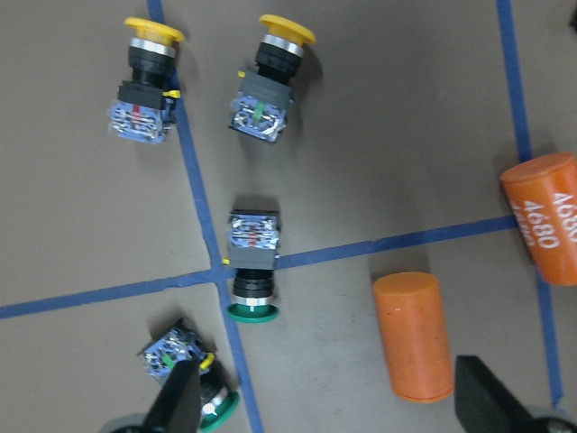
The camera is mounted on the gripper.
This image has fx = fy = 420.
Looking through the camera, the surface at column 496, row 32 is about 11 in away.
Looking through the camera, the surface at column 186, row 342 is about 12 in away.
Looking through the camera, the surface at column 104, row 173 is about 12 in away.
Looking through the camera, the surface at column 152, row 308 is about 13 in away.
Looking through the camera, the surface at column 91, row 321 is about 13 in away.
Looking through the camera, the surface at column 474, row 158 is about 12 in away.
